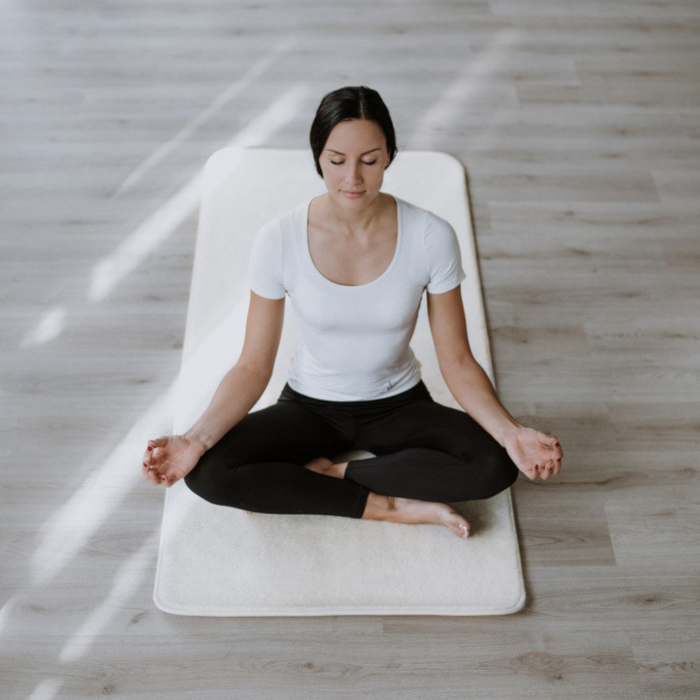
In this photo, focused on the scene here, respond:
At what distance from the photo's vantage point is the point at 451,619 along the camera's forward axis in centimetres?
152

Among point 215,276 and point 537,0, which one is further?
point 537,0

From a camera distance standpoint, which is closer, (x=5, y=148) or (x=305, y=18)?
(x=5, y=148)

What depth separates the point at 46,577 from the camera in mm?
1562

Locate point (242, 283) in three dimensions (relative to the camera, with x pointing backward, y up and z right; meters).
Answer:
(-2.05, 0.18, -0.30)

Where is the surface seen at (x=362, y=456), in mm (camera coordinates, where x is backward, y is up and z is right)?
(-1708, -246, 29)

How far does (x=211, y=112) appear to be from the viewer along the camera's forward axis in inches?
100.0

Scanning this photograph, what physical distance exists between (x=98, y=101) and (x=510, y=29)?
5.18 ft

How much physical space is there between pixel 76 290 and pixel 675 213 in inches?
70.7

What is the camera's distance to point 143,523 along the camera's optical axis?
1640mm

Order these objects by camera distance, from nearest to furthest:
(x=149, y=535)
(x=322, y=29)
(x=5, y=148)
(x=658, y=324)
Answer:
(x=149, y=535) → (x=658, y=324) → (x=5, y=148) → (x=322, y=29)

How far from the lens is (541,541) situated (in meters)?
1.63

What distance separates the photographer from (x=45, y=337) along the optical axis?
194 centimetres

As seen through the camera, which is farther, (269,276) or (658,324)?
(658,324)

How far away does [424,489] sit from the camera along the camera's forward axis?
1.52m

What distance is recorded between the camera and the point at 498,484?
147cm

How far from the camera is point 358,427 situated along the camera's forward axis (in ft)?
5.06

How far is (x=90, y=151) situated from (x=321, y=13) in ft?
3.68

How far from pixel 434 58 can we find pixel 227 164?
0.95 m

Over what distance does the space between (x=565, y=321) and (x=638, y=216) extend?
51 centimetres

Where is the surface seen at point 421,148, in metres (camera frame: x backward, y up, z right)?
(-2.43, 0.66, 0.24)

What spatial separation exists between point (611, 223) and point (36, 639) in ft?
6.16

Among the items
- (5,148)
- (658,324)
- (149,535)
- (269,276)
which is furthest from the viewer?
(5,148)
